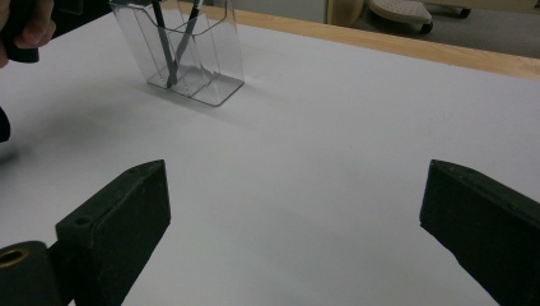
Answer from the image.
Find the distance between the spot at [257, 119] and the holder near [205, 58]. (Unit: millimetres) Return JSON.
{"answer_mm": 81}
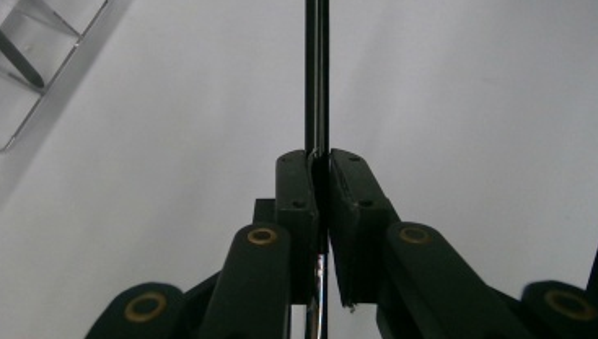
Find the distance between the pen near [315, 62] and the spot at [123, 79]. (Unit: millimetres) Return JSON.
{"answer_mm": 162}
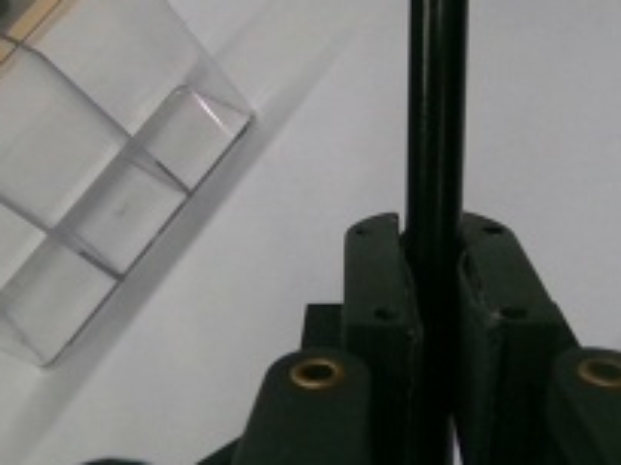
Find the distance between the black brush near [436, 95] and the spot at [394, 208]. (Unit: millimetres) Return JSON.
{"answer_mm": 139}
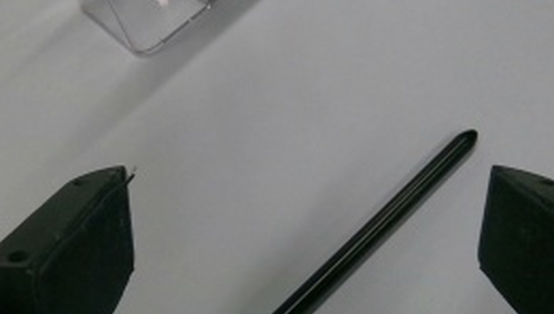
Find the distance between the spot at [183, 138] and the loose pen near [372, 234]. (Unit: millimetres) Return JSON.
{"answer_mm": 83}
